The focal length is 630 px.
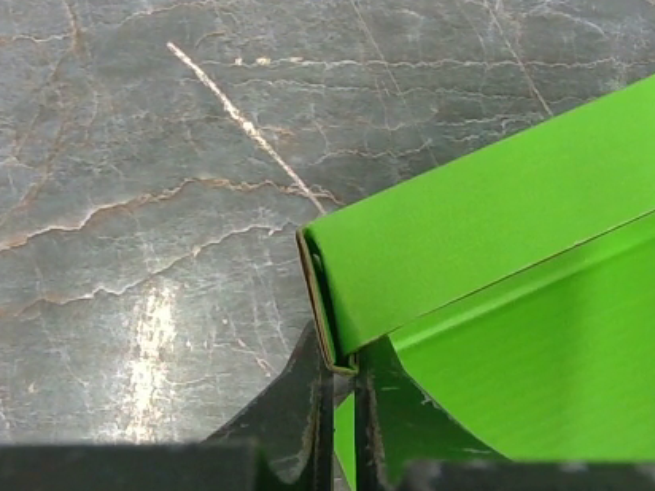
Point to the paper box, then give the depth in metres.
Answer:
(601, 305), 0.181 metres

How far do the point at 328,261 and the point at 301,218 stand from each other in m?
0.077

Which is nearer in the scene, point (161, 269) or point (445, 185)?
point (445, 185)

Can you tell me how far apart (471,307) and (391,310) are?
0.082 meters

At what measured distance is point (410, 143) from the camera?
0.621ft

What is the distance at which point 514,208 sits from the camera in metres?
0.106

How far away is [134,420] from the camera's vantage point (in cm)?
17.8

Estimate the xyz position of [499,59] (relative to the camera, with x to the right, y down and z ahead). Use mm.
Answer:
(54, -58, 193)

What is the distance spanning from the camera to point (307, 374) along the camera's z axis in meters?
0.110

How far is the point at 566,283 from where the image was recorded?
0.182 m

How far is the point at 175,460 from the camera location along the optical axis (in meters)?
0.034

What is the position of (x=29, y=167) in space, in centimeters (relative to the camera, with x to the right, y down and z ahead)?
(-8.5, -2.2, 18.2)

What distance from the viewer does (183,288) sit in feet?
0.597

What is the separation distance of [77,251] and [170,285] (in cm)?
2.8

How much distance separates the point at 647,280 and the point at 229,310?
0.125 meters

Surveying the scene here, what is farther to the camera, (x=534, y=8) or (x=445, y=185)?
(x=534, y=8)

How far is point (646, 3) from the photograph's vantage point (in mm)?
198
